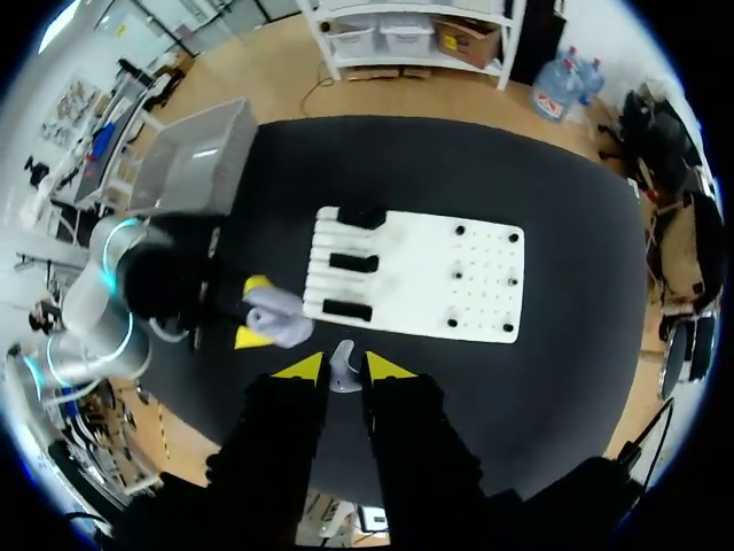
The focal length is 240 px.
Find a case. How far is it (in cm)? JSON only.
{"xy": [279, 318], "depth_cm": 17.5}
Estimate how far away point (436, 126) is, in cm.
33.1
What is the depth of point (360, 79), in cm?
127.8
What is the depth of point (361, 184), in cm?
34.5
